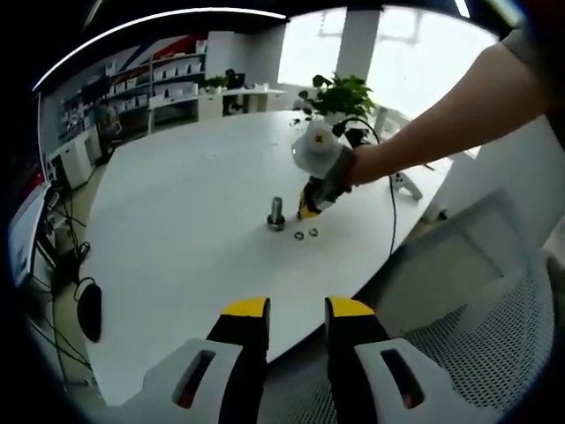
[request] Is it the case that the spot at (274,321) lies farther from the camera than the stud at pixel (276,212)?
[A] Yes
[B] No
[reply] B
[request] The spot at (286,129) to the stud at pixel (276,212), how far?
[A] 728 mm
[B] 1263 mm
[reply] A
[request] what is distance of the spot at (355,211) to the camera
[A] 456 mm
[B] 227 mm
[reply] A
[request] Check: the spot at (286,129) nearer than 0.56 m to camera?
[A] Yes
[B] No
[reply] B
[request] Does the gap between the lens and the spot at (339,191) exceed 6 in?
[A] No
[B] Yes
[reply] B
